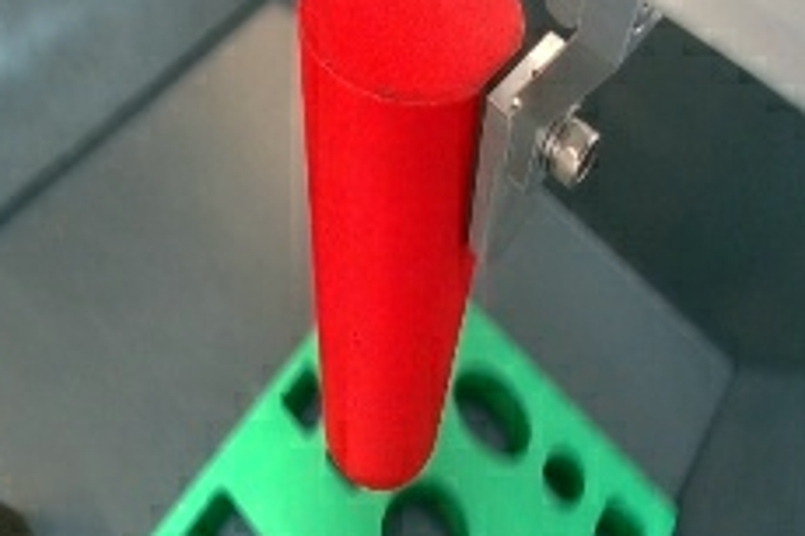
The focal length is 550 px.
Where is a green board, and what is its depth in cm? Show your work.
Pixel: (551, 520)
Edge pixels: (176, 504), (670, 504)
Apparent size = 670 - 176 = 494 px
True size ≈ 29.8 cm
Depth = focal length * true size / apparent size = 550 * 29.8 / 494 = 33.2 cm
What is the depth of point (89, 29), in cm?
46.6
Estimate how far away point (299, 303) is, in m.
0.427
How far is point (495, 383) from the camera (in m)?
0.369
